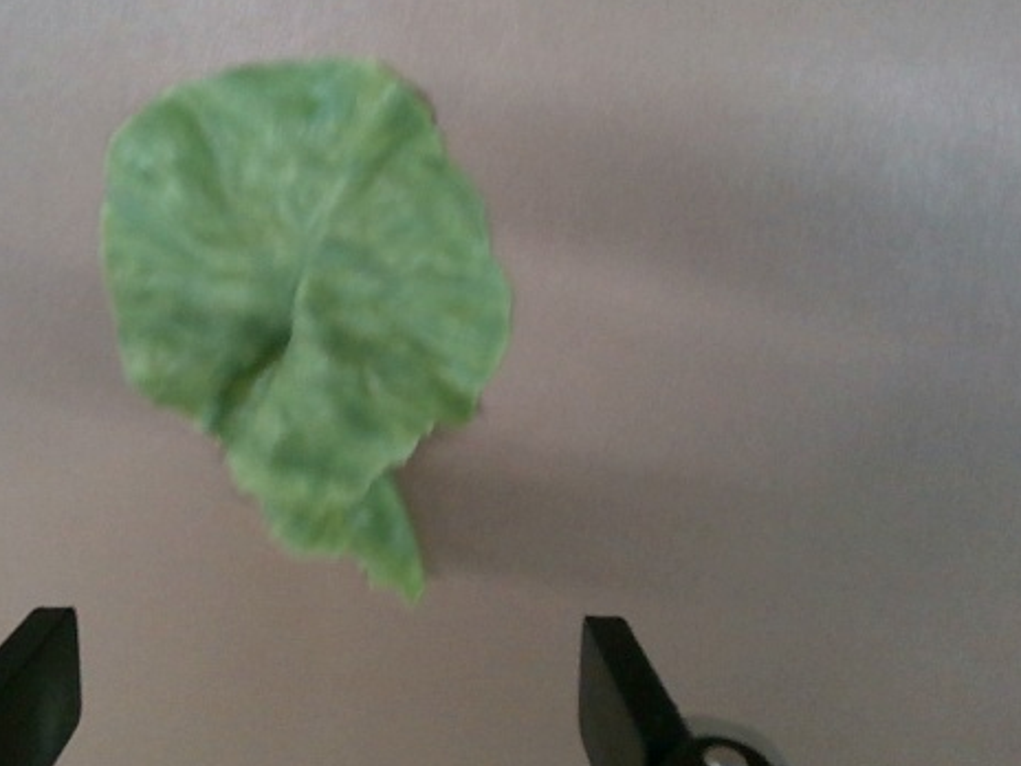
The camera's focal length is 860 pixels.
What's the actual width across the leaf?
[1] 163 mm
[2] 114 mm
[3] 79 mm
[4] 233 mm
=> [2]
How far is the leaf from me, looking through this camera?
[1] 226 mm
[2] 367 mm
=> [1]
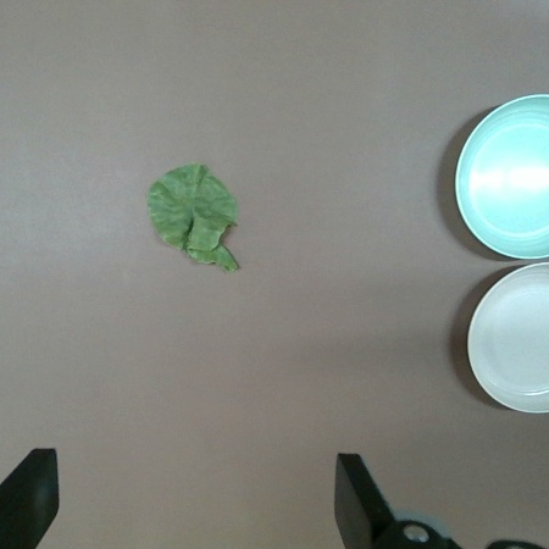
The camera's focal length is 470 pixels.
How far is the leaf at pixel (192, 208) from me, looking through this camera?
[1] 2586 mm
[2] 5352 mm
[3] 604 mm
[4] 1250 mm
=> [3]
